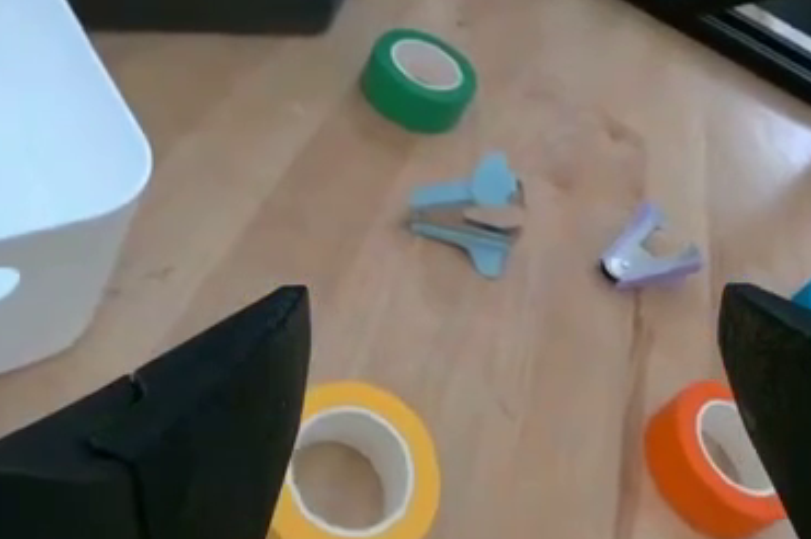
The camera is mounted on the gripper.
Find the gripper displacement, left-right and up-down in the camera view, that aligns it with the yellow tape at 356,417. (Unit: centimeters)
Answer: left 4.1 cm / down 10.0 cm
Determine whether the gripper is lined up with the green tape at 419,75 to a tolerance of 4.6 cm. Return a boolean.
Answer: true
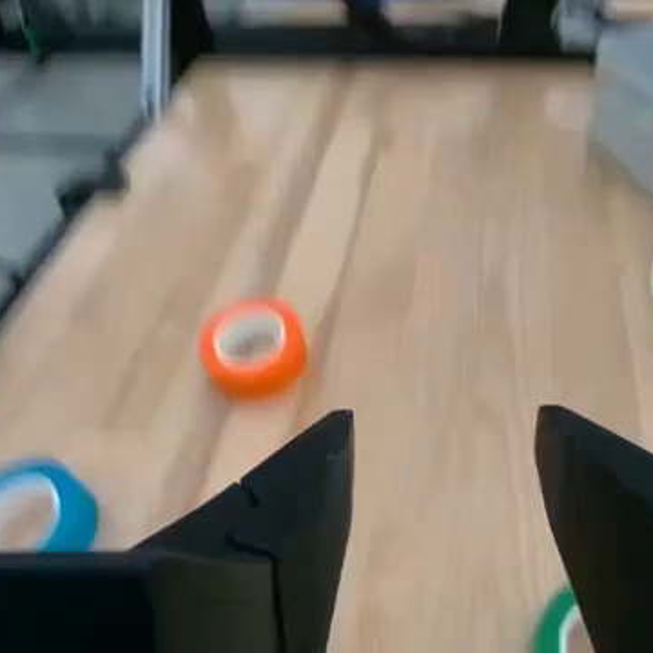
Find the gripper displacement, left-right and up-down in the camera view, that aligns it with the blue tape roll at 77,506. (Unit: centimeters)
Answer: left 16.7 cm / down 13.0 cm
